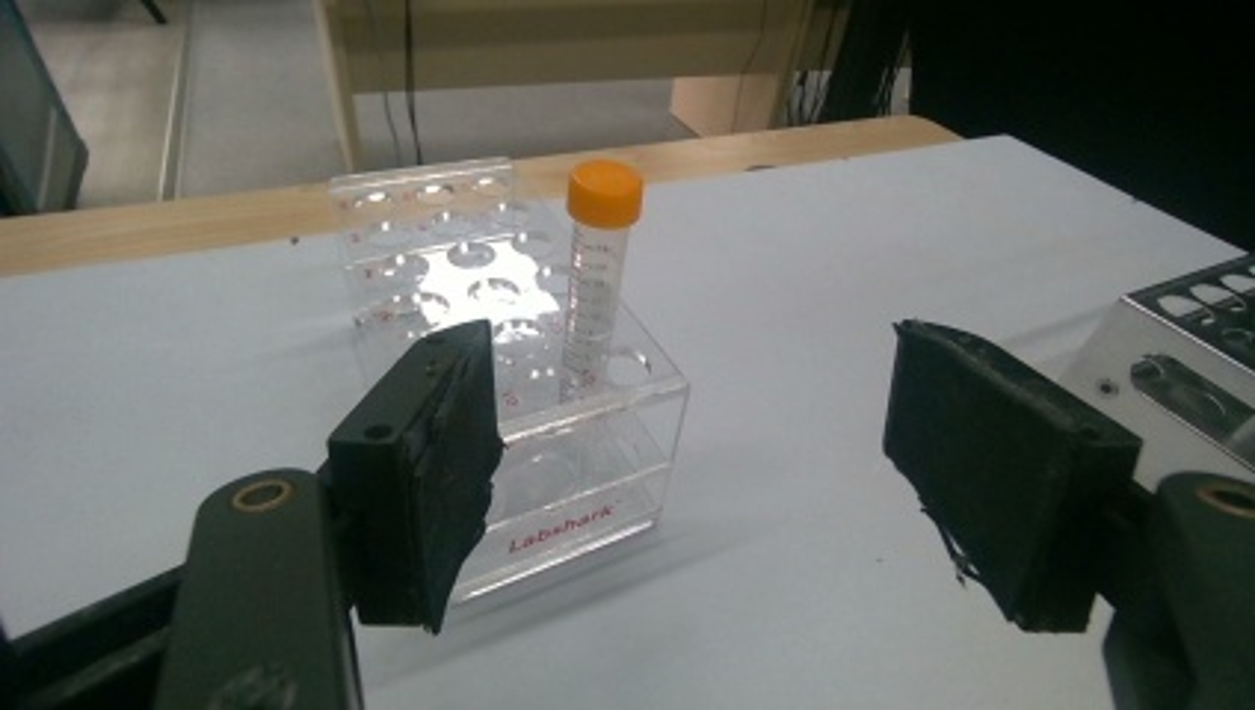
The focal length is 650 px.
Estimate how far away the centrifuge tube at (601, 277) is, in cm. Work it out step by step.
Physical span ≈ 6.3 cm
Endpoints: (598, 381), (606, 162)
Span in pixels = √((606 - 598)² + (381 - 162)²) = 219 px
Depth = focal length · physical span / span in pixels = 650 · 6.3 / 219 = 18.7 cm
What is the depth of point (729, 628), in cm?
21.0
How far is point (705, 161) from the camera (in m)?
0.524
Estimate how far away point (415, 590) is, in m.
0.074
